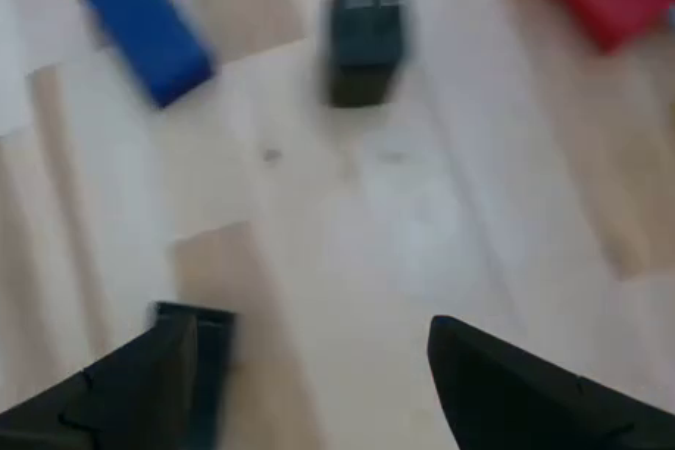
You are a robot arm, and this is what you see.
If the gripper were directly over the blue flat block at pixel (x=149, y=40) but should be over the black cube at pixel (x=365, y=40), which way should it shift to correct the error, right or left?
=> Right.
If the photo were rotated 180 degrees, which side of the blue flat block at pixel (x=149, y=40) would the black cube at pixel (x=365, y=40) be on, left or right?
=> Left.
